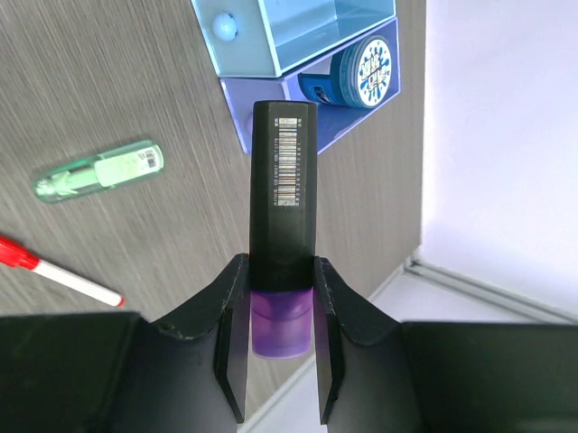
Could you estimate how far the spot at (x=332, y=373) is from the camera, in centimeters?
6.8 cm.

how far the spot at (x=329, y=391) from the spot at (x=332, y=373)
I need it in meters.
0.009 m.

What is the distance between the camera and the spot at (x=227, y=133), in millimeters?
319 mm.

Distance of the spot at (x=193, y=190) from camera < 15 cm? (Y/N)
N.

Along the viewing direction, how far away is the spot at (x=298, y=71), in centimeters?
26.3 cm.

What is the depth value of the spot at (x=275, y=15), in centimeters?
31.9 cm.

